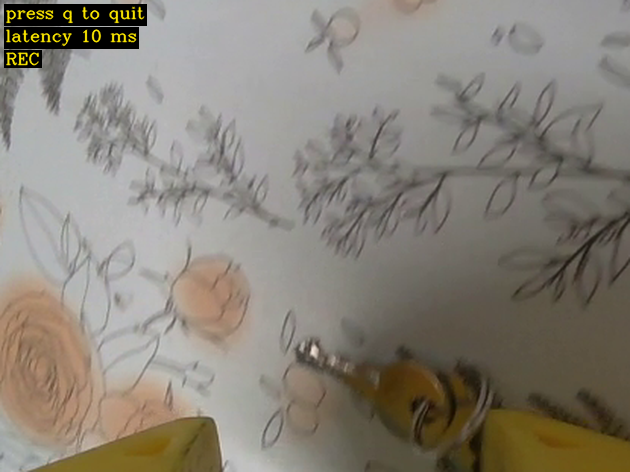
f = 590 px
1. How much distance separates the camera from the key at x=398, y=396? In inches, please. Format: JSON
{"value_in": 4.0}
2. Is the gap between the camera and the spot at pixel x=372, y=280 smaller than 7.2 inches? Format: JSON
{"value": true}
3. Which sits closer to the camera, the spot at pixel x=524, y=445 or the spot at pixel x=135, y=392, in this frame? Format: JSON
{"value": "spot at pixel x=524, y=445"}
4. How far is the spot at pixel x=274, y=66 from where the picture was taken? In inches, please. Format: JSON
{"value_in": 4.2}
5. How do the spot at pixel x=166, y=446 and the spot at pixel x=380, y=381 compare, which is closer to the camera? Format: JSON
{"value": "spot at pixel x=166, y=446"}
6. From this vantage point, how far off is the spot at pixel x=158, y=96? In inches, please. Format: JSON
{"value_in": 4.8}
